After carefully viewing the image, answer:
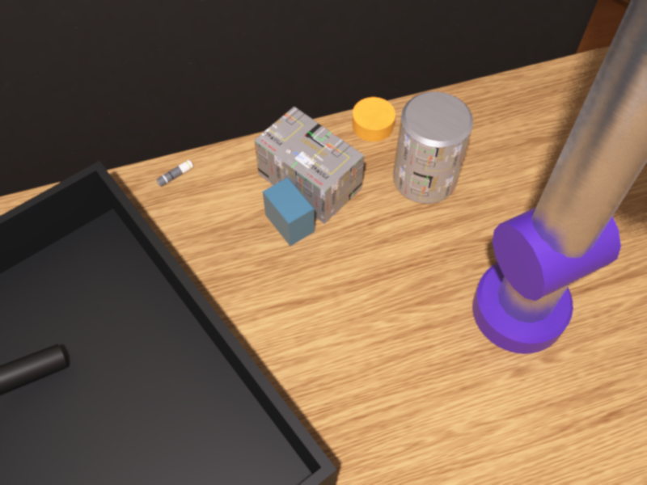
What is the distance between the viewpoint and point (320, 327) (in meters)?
0.744

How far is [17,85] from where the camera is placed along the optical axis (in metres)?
1.090

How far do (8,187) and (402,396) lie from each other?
2.881 feet

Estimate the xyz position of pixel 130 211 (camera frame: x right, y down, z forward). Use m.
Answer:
(-0.193, -0.031, 0.726)

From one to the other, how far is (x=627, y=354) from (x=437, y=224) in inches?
9.29

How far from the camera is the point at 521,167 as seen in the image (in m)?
0.848

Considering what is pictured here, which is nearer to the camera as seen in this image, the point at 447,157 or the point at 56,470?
the point at 56,470

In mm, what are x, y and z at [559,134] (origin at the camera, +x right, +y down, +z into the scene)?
(284, -130, 873)

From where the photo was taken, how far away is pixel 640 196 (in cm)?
82.8

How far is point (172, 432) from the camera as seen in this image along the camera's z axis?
0.685m

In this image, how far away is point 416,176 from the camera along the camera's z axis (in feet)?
2.557

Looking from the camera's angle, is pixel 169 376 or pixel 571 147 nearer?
pixel 571 147

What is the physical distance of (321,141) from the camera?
78.5cm

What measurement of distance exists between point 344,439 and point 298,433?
0.087 meters

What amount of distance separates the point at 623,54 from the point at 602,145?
71 millimetres

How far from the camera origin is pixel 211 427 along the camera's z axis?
68.8 cm

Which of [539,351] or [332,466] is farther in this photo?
[539,351]
